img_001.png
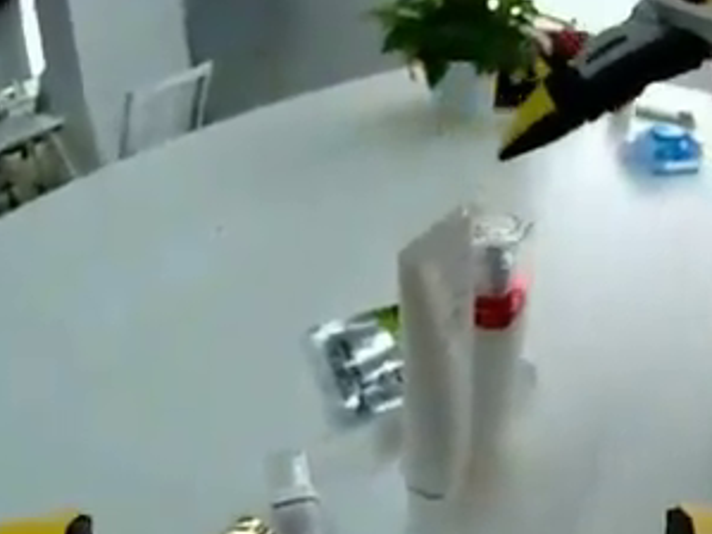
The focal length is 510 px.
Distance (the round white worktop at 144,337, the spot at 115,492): 18.4 cm
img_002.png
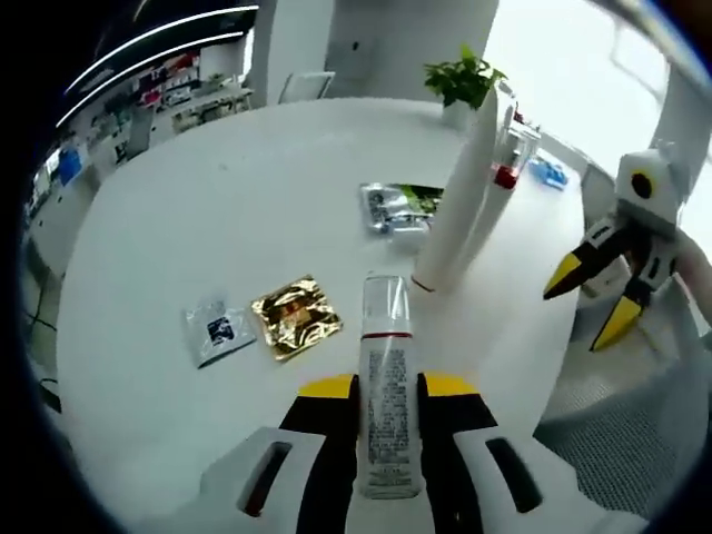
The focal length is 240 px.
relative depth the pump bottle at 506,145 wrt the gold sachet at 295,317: -5.6 cm
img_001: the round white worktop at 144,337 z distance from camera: 45.6 cm
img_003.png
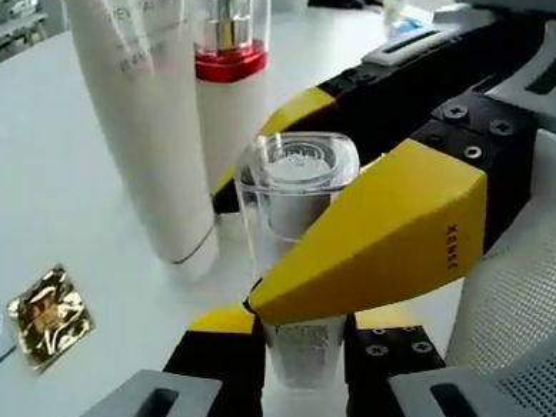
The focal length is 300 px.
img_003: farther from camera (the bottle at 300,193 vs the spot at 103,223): The spot at 103,223
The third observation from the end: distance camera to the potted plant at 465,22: 89.9 cm
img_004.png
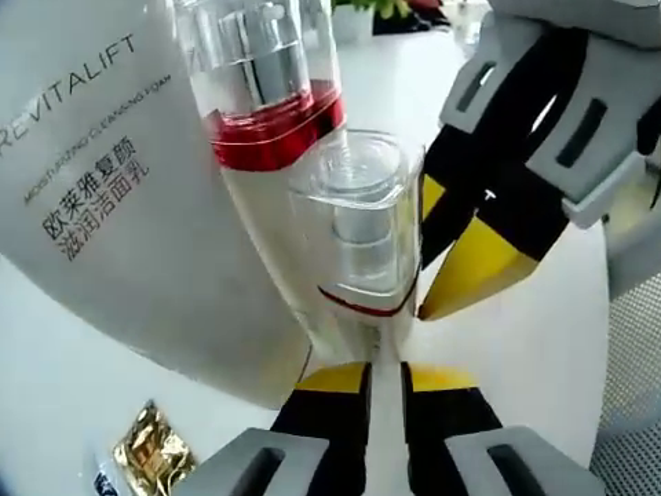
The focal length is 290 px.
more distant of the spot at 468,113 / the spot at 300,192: The spot at 468,113
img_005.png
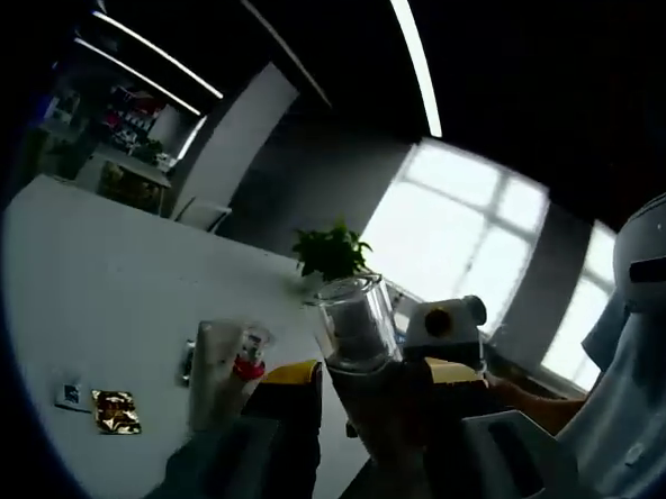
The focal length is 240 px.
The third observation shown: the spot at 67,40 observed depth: 60.9 cm
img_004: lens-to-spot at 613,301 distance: 13.3 cm
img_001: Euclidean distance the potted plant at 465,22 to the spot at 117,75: 209.2 cm
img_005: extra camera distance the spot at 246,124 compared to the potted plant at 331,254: 127.5 cm
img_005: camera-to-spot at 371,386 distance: 8.5 cm
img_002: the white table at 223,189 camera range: 29.1 cm
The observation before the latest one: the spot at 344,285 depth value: 7.5 cm
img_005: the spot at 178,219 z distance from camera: 102.1 cm
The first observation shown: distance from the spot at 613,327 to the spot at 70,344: 52.5 cm
